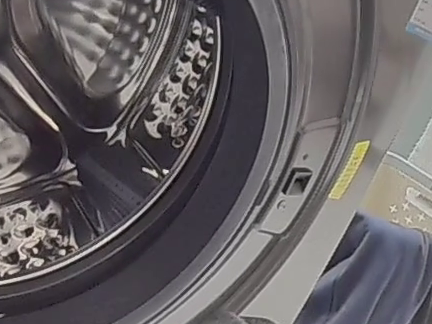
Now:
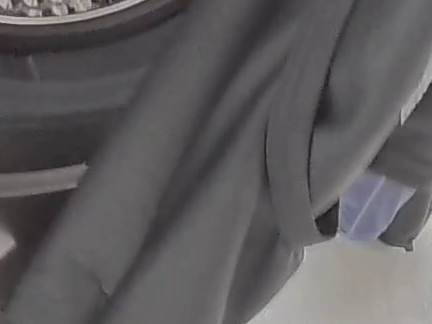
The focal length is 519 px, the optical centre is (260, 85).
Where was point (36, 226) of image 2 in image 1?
out of view
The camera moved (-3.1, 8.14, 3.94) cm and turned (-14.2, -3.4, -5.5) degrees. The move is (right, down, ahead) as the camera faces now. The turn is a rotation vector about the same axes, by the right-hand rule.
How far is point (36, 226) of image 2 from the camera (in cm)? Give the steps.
In image 1: out of view, so can't triangulate
Depth ≈ 35.9 cm
